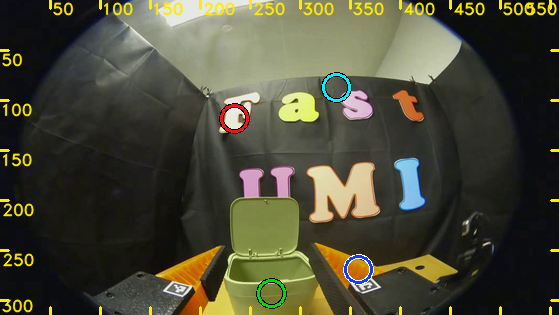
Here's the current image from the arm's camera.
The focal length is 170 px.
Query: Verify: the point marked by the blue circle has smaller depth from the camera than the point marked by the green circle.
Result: Yes.
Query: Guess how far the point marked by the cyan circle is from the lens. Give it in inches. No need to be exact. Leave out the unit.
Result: 37
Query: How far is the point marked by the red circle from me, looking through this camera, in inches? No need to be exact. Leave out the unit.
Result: 39
